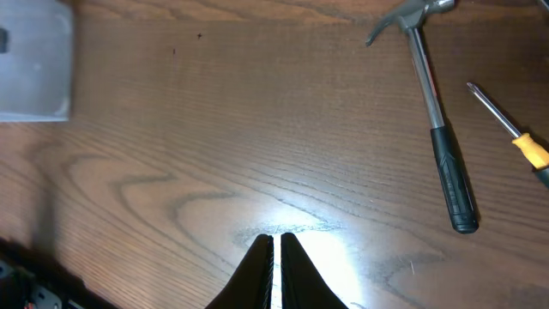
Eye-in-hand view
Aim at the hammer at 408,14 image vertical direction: up
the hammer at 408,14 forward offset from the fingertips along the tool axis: 0.169 metres
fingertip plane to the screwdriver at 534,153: 0.099 metres
